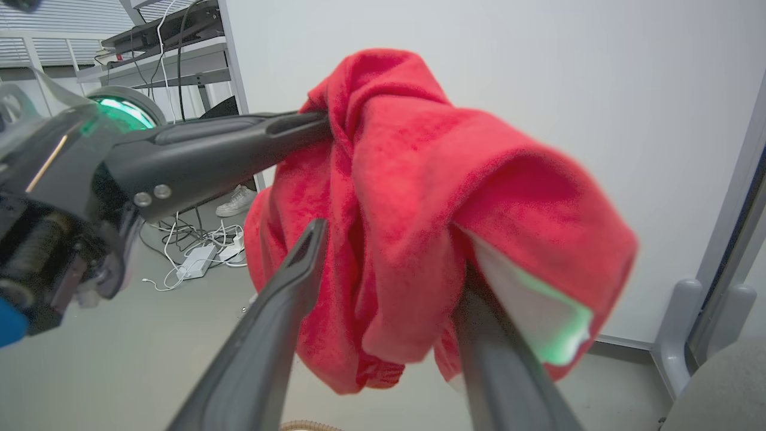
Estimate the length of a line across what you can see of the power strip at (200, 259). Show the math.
Actual size ~ 18.3 cm
Opposite edges: (184, 279), (212, 245)
Apparent size = sqrt((212 - 184)**2 + (279 - 245)**2) = 44 px
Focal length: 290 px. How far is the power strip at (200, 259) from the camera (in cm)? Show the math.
Distance from the camera = focal length * actual size / apparent size = 290 * 18.3 / 44 = 120.6 cm
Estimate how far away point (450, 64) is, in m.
0.522
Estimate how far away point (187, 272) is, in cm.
108.5
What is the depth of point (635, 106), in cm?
44.0
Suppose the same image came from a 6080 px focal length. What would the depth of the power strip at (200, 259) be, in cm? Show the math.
Distance from the camera = focal length * actual size / apparent size = 6080 * 18.3 / 44 = 2528.7 cm
